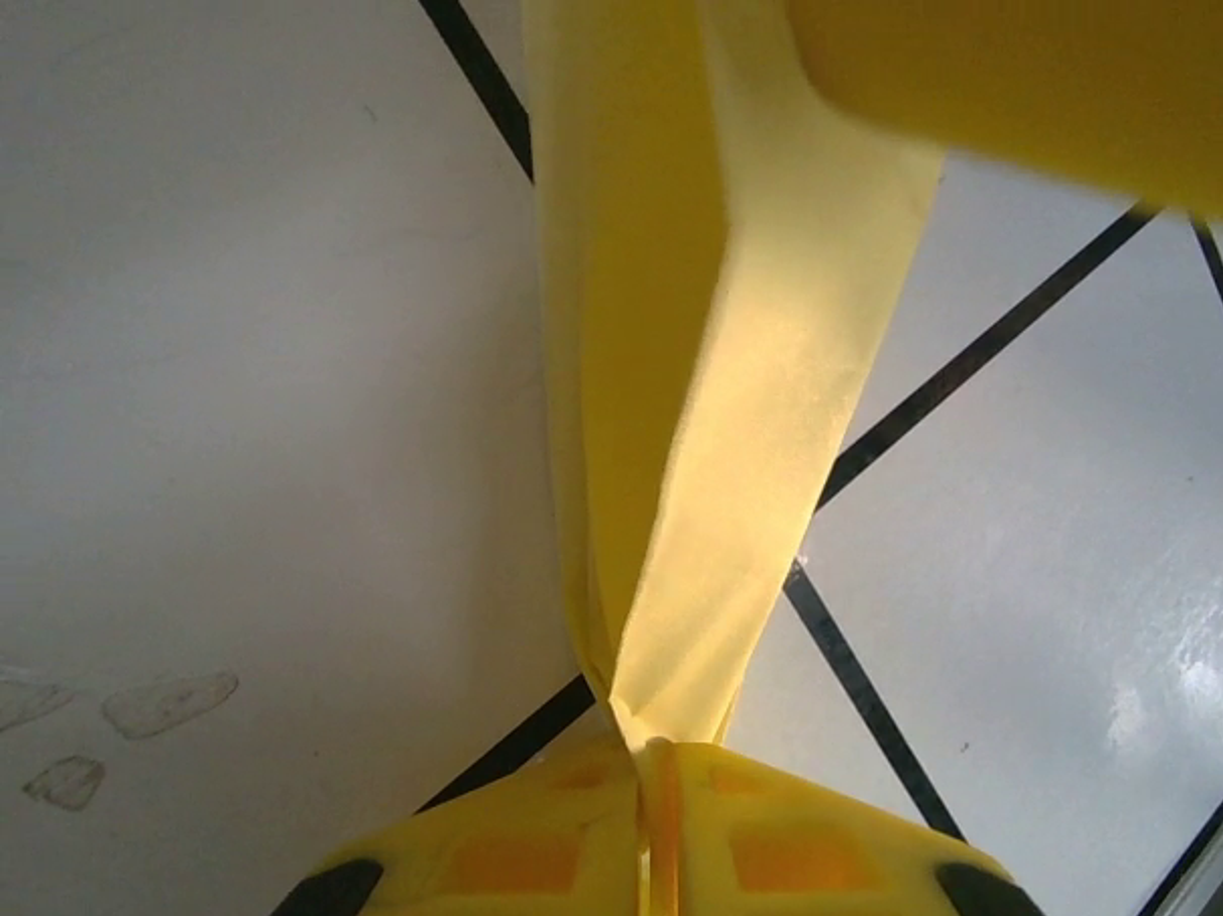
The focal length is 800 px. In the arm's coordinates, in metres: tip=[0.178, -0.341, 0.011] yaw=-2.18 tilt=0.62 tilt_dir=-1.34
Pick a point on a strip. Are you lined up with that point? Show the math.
Strip: at (800, 594)
Going straight down, the gripper lands at: (641, 769)
Error right in the picture ~ 0.023 m
Error up in the picture ~ 0.020 m
Picture right, in the arm's axes = (cos(yaw), sin(yaw)) = (cos(-2.18), sin(-2.18)) = (-0.572, -0.820)
Picture up, in the arm's axes = (-sin(yaw), cos(yaw)) = (0.820, -0.572)
Move = error right * picture right + error up * picture up = 0.023 * (-0.572, -0.820) + 0.020 * (0.820, -0.572) = (0.003, -0.030) m
Goal = tip + move = (0.178, -0.341) + (0.003, -0.030) = (0.181, -0.371) m
Length of the move = sqrt(0.003**2 + (-0.030)**2) = 0.030 m
Lined up (within 0.02 m)? 0.030 >= 0.02, so no
